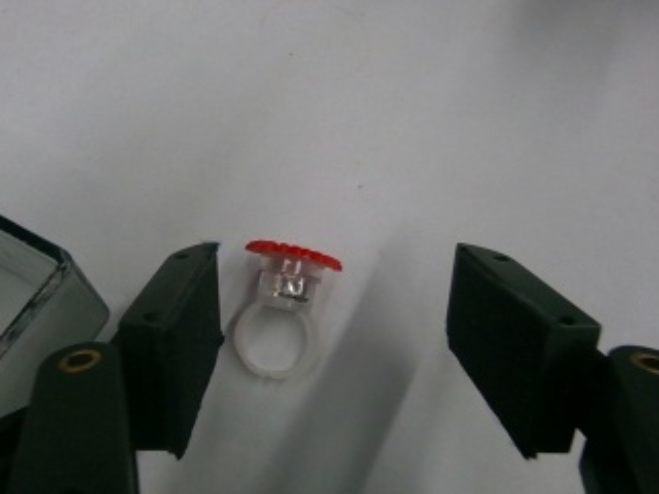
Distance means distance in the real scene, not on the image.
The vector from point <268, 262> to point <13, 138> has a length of 0.084 metres.
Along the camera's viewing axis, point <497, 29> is 0.180 metres out.
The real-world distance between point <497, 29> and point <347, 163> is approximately 0.094 metres.
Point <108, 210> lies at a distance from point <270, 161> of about 0.049 metres.
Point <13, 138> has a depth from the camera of 0.121 metres.
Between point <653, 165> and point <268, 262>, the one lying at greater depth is point <653, 165>.
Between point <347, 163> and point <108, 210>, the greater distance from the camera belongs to point <347, 163>.
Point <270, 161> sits 0.136 metres from the camera.
